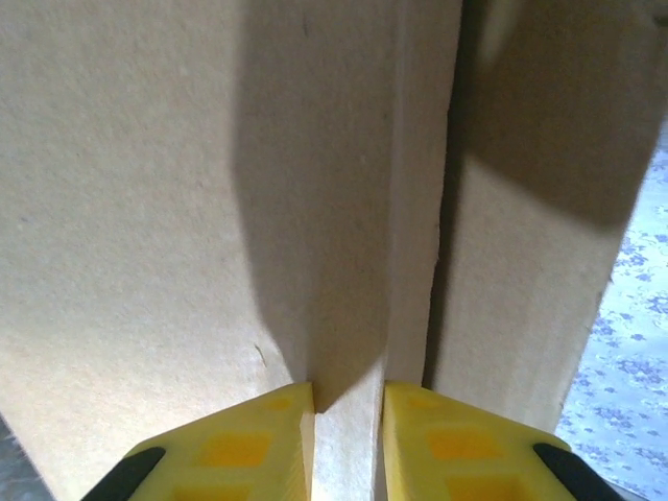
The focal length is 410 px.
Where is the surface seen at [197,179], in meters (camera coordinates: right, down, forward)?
(-0.027, -0.014, 0.079)

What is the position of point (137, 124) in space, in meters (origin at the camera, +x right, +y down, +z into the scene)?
(-0.038, -0.024, 0.077)

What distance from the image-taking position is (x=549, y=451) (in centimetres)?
6.0

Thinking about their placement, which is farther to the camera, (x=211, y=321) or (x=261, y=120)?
(x=211, y=321)

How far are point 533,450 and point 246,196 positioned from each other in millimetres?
64

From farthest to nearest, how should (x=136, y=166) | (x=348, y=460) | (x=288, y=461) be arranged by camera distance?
(x=348, y=460)
(x=136, y=166)
(x=288, y=461)

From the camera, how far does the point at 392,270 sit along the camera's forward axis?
3.01 inches

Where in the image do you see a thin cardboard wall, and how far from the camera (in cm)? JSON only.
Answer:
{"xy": [349, 449], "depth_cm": 10.0}

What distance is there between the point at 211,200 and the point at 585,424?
2.385 ft

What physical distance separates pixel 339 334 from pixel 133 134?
5.7cm

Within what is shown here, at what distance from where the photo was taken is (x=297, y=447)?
64mm

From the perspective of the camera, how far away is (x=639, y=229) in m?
0.397

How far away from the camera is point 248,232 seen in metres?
0.081

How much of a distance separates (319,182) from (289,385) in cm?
4.5

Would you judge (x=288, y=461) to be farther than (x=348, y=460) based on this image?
No

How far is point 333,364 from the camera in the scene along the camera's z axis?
0.089 meters

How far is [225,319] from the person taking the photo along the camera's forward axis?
0.094m

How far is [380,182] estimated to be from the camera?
68 millimetres
